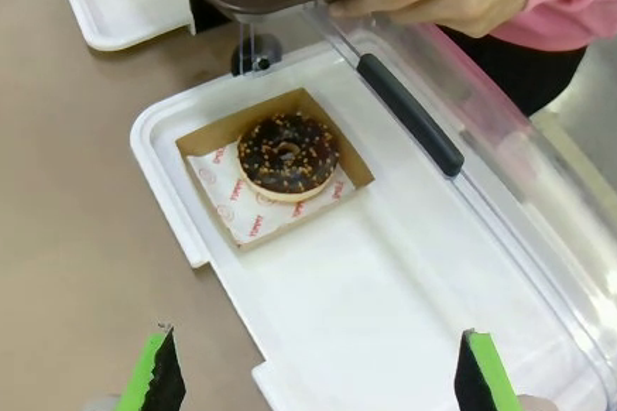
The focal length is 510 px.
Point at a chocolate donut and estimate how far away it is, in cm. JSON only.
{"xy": [287, 153], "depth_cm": 47.6}
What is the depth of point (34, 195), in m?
0.470
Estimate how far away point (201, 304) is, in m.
0.429
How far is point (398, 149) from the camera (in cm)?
51.7
